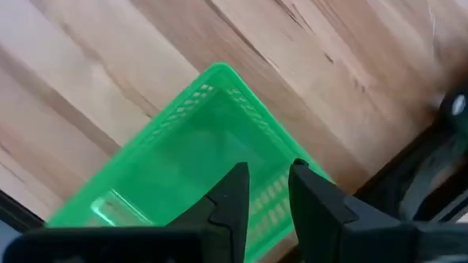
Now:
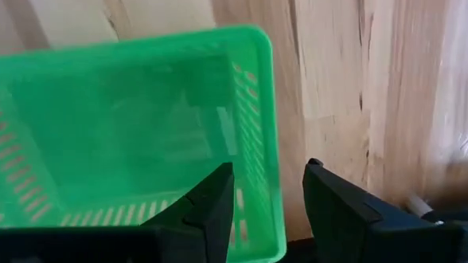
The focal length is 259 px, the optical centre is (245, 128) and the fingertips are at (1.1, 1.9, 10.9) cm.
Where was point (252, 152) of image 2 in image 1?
[273, 137]
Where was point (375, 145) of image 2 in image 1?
[363, 79]
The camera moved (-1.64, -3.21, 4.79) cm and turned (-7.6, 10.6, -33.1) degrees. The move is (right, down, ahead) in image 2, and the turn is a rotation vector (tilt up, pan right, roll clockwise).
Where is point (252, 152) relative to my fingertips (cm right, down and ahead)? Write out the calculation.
Match in image 1: (273, 137)
Lens distortion: small
Corrected for the turn = (273, 137) rotated by (7.6, -10.6, 33.1) degrees = (228, 105)
Parallax in y = 105 - 152 = -47 px
Pixels from centre = 105 - 128 = -23 px
Depth = (focal length * move down - pixels from centre * move ahead) / parallax = (259 * (-3.21) - (-23) * 4.79) / (-47) = (-831.39 - (-110.17)) / (-47) = -721.22 / (-47) = 15.3 cm
Right of the camera = (x - centre x) * depth / focal length = (252 - 245) * 15.3 / 259 = 0.4 cm
Down from the camera = (y - centre y) * depth / focal length = (152 - 128) * 15.3 / 259 = 1.4 cm
Offset = (right, down, depth) - fingertips = (0.4, 1.4, 15.3) - (1.1, 1.9, 10.9) = (-0.7, -0.5, 4.4) cm
If I closed now, would that point be between the fingertips? no
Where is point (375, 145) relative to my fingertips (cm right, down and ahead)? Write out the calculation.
Match in image 1: (363, 79)
Lens distortion: small
Corrected for the turn = (363, 79) rotated by (7.6, -10.6, 33.1) degrees = (329, 105)
Parallax in x = 329 - 375 = -46 px
Pixels from centre = 329 - 245 = 84 px
Depth = (focal length * move right - pixels from centre * move ahead) / parallax = (259 * (-1.64) - 84 * 4.79) / (-46) = (-424.76 - 402.36) / (-46) = -827.12 / (-46) = 18.0 cm
Right of the camera = (x - centre x) * depth / focal length = (375 - 245) * 18.0 / 259 = 9.0 cm
Down from the camera = (y - centre y) * depth / focal length = (145 - 128) * 18.0 / 259 = 1.2 cm
Offset = (right, down, depth) - fingertips = (9.0, 1.2, 18.0) - (1.1, 1.9, 10.9) = (7.9, -0.7, 7.1) cm
If I closed now, would that point be between the fingertips? no
